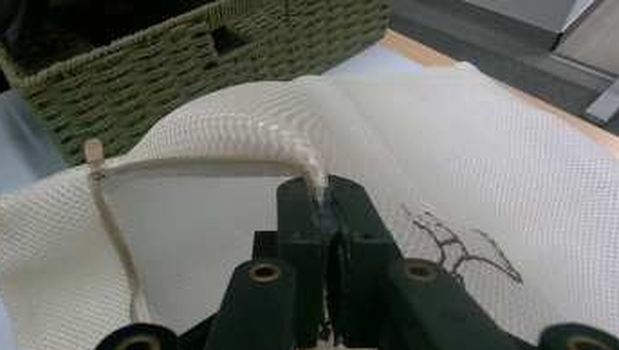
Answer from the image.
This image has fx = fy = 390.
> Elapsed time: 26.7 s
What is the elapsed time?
The elapsed time is 26.7 s.
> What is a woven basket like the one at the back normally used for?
Storing or carrying things
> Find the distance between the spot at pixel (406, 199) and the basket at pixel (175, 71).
approximately 21 cm
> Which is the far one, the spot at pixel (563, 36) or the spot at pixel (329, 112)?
the spot at pixel (563, 36)
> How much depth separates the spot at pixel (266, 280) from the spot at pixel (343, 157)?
approximately 24 cm
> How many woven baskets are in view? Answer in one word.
One
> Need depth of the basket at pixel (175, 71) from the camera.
approximately 31 cm
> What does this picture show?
A black robotic gripper is pinching a white mesh bag that lies on a table, with a green woven basket behind it.
